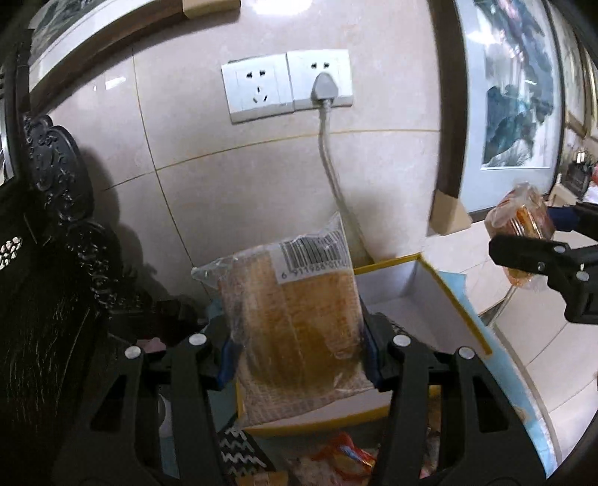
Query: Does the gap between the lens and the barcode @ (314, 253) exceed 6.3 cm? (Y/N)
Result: Y
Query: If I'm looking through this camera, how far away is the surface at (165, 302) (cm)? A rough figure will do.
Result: about 34 cm
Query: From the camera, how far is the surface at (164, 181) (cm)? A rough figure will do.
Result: about 29 cm
